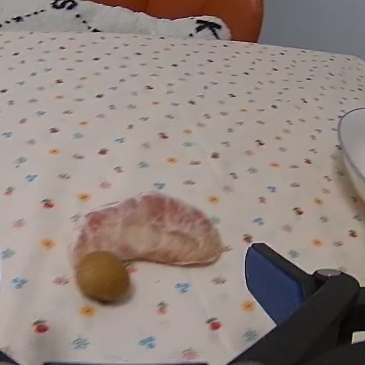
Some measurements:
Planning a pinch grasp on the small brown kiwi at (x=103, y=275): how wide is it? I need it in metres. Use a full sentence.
The estimated width of the small brown kiwi at (x=103, y=275) is 0.027 m.
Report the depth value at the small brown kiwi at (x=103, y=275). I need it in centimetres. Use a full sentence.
The small brown kiwi at (x=103, y=275) appears at a camera distance of 20.3 cm.
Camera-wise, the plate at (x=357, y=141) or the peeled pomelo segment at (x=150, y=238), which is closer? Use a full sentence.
Of the plate at (x=357, y=141) and the peeled pomelo segment at (x=150, y=238), the shallower in depth is the peeled pomelo segment.
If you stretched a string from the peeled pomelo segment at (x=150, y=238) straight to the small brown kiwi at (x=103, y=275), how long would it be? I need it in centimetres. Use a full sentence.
A straight line from the peeled pomelo segment at (x=150, y=238) to the small brown kiwi at (x=103, y=275) would be 4.5 cm long.
